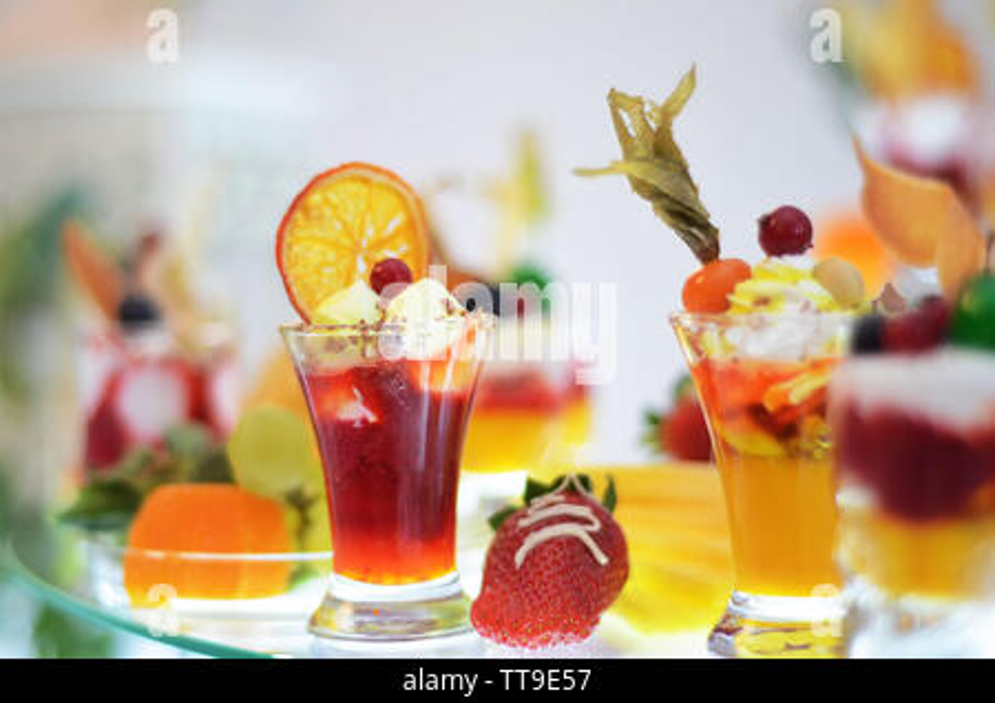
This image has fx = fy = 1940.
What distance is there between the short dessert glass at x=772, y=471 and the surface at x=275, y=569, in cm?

16.3 centimeters.

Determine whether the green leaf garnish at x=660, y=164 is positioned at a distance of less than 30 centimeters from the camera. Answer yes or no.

No.

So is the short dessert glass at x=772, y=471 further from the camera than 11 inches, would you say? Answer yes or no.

Yes.

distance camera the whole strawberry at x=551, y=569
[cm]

47.9 centimeters.

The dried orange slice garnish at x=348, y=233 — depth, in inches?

19.3 inches.

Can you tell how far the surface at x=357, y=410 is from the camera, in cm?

48.6 centimeters.

